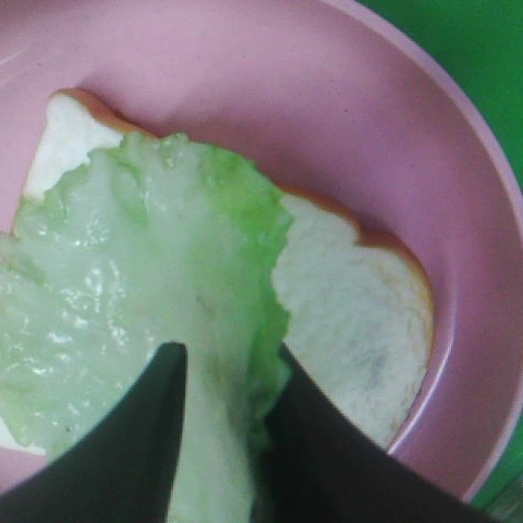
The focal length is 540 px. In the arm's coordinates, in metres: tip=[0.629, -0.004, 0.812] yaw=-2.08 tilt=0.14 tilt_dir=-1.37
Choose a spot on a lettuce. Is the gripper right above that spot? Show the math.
Lettuce: at (135, 274)
Where the gripper would land: (200, 292)
Gap right in the picture ≈ -0.018 m
Gap up in the picture ≈ 0.022 m
Picture right, in the arm's axes = (cos(yaw), sin(yaw)) = (cos(-2.08), sin(-2.08)) = (-0.487, -0.873)
Picture up, in the arm's axes = (-sin(yaw), cos(yaw)) = (0.873, -0.487)
Move = gap right * picture right + gap up * picture up = -0.018 * (-0.487, -0.873) + 0.022 * (0.873, -0.487) = (0.028, 0.005) m
Target = tip + move = (0.629, -0.004) + (0.028, 0.005) = (0.657, 0.001) m
Length of the move = sqrt(0.028^2 + 0.005^2) = 0.028 m
Lined up (within 0.02 m)? 0.028 >= 0.02, so no
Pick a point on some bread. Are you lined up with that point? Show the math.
Bread: at (352, 316)
Where the gripper would land: (200, 292)
Gap right in the picture ≈ 0.042 m
Gap up in the picture ≈ 0.001 m
Picture right, in the arm's axes = (cos(yaw), sin(yaw)) = (cos(-2.08), sin(-2.08)) = (-0.487, -0.873)
Picture up, in the arm's axes = (-sin(yaw), cos(yaw)) = (0.873, -0.487)
Move = gap right * picture right + gap up * picture up = 0.042 * (-0.487, -0.873) + 0.001 * (0.873, -0.487) = (-0.020, -0.037) m
Target = tip + move = (0.629, -0.004) + (-0.020, -0.037) = (0.609, -0.041) m
Length of the move = sqrt((-0.020)^2 + (-0.037)^2) = 0.042 m
Lined up (within 0.02 m)? 0.042 >= 0.02, so no
